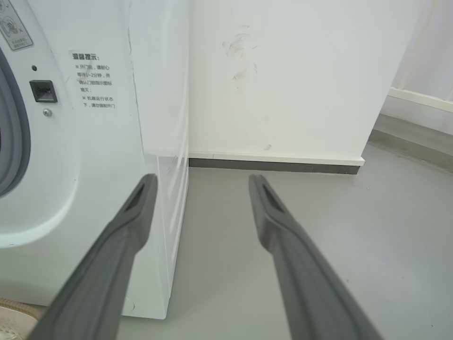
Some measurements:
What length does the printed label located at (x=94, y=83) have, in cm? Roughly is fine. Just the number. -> 5
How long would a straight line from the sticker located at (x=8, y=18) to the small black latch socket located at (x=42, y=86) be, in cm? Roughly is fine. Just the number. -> 6
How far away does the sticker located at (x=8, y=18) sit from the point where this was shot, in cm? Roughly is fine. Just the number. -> 20
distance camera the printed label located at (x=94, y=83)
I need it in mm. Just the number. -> 206
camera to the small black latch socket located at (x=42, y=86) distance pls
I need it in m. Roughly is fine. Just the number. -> 0.23
